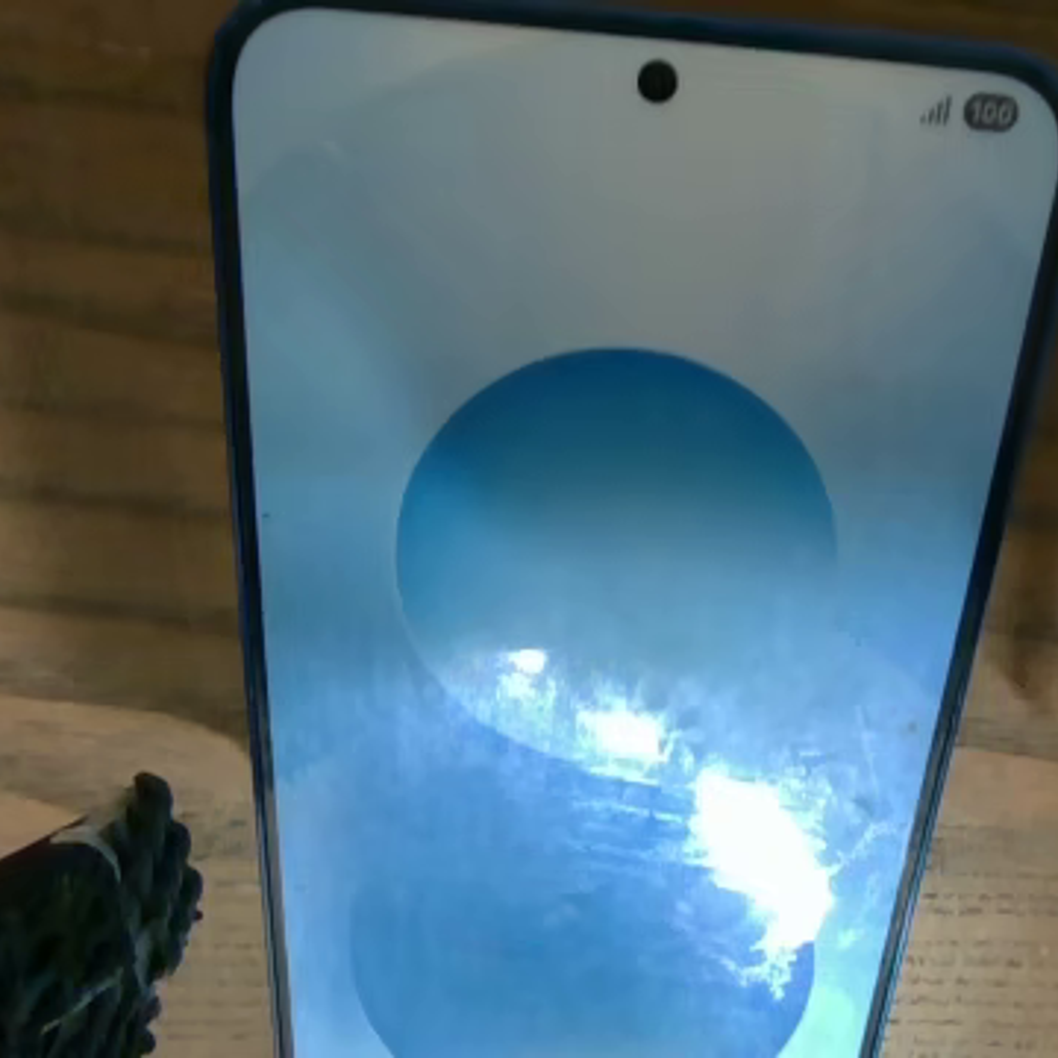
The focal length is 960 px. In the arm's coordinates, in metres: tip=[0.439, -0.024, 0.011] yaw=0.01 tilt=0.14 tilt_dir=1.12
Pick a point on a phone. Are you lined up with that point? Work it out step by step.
Phone: at (642, 251)
Spot straight below the gripper: (631, 806)
Offset right in the picture ≈ 0.001 m
Offset up in the picture ≈ 0.059 m
Picture right, in the arm's axes = (cos(yaw), sin(yaw)) = (cos(0.01), sin(0.01)) = (1.000, 0.010)
Picture up, in the arm's axes = (-sin(yaw), cos(yaw)) = (-0.010, 1.000)
Move = offset right × picture right + offset up × picture up = 0.001 × (1.000, 0.010) + 0.059 × (-0.010, 1.000) = (0.000, 0.059) m
Target = tip + move = (0.439, -0.024) + (0.000, 0.059) = (0.439, 0.035) m
Length of the move = √(0.000² + 0.059²) = 0.059 m
Lined up (within 0.02 m)? 0.059 ≥ 0.02, so no
